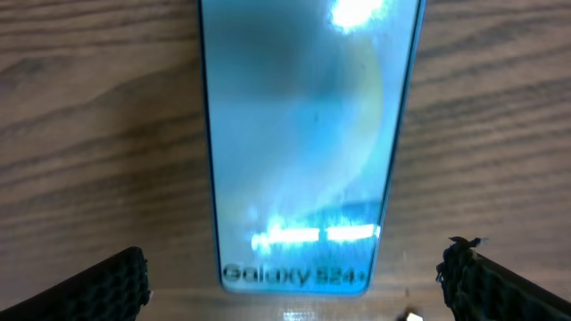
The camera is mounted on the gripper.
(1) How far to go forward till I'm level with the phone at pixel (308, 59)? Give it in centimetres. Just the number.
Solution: 3.5
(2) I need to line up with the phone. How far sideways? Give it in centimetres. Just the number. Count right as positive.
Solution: 0.8
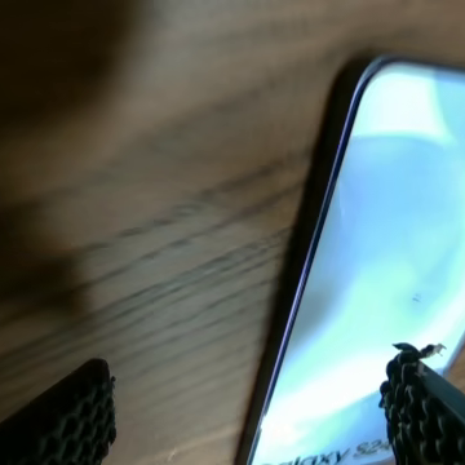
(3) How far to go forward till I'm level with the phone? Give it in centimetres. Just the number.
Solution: 2.8
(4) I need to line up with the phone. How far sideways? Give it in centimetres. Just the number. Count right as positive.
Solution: 5.1
